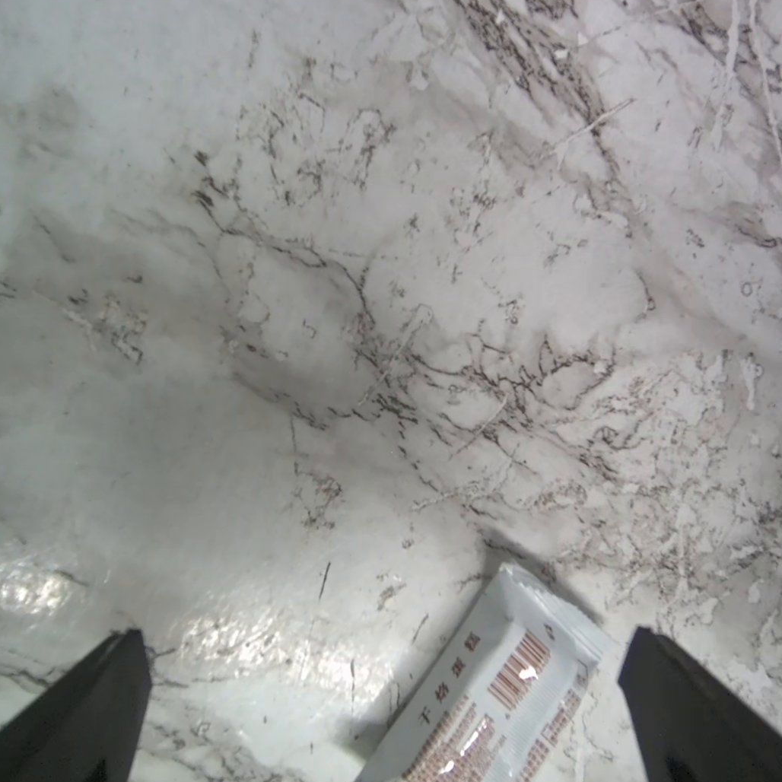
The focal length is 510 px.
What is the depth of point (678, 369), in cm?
18.7
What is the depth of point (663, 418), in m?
0.185
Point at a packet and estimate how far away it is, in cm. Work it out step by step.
Position in the image: (471, 739)
Edge pixels: (428, 672), (549, 752)
Apparent size = sqrt((549 - 428)**2 + (752 - 672)**2) = 145 px
Real size ~ 4.2 cm
Depth = focal length * real size / apparent size = 510 * 4.2 / 145 = 14.8 cm
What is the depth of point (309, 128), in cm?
14.3
